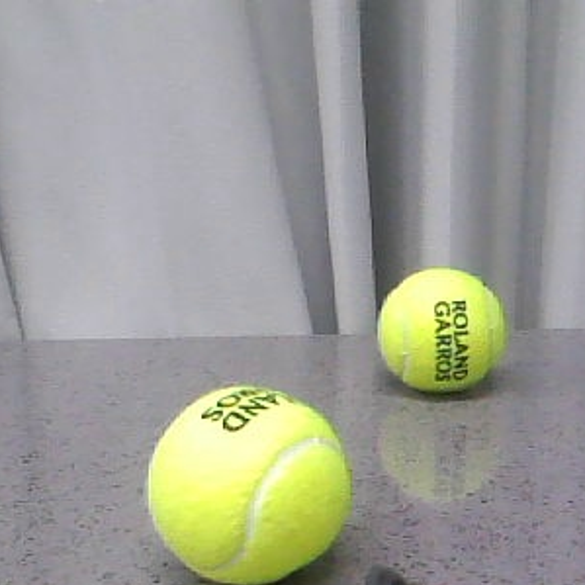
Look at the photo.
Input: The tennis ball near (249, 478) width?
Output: roughly 6.6 centimeters
